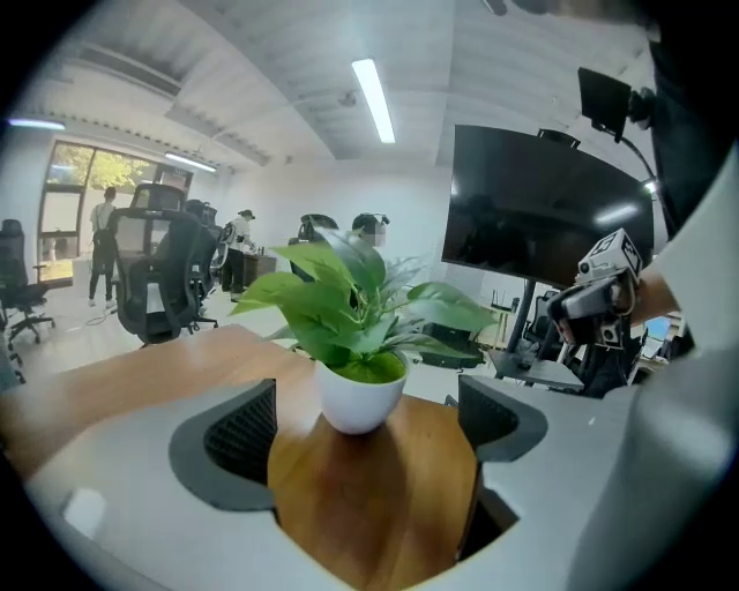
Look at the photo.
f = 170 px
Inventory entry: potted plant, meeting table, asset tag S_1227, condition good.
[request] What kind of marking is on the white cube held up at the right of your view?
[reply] It has a black-and-white square marker pattern on it.
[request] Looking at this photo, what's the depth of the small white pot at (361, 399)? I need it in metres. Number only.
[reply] 0.13
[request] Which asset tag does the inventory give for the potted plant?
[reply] The inventory gives its asset tag as S_1227.
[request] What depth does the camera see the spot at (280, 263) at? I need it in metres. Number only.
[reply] 3.22
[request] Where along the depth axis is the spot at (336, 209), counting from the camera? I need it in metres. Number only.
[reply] 2.83
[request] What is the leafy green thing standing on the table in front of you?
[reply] A potted plant
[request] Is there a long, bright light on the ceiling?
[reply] Yes, a long, bright light is on the ceiling.
